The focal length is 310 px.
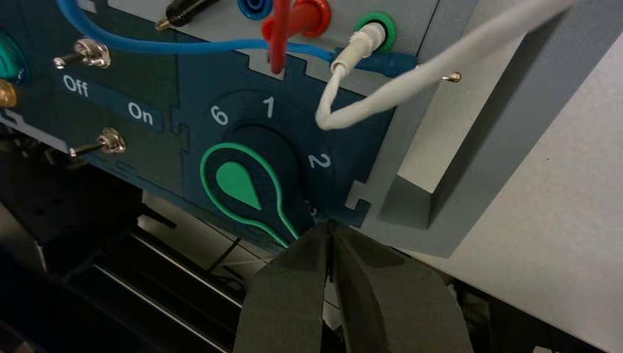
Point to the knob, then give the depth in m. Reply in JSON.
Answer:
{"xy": [243, 187], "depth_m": 0.134}

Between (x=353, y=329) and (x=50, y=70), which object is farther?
(x=50, y=70)

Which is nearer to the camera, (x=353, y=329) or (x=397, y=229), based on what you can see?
(x=353, y=329)

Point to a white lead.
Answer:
[411, 73]

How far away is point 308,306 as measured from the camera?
0.07m

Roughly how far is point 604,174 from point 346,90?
16.9 cm

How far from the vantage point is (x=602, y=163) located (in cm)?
17.5

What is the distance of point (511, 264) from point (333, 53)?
215 mm

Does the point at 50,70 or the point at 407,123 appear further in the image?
the point at 50,70

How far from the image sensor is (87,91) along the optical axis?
0.573 feet

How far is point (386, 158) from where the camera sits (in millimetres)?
127

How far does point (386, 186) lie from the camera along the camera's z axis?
133mm

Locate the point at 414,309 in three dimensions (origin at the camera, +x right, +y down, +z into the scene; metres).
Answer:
(0.024, 0.031, 0.071)

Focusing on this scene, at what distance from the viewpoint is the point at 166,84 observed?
151 mm

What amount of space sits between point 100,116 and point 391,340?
19.4cm

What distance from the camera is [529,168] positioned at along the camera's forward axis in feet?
0.62

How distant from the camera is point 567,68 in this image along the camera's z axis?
0.09 metres

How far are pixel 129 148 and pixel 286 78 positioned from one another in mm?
119

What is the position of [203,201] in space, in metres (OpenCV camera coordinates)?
(-0.063, 0.016, 0.185)
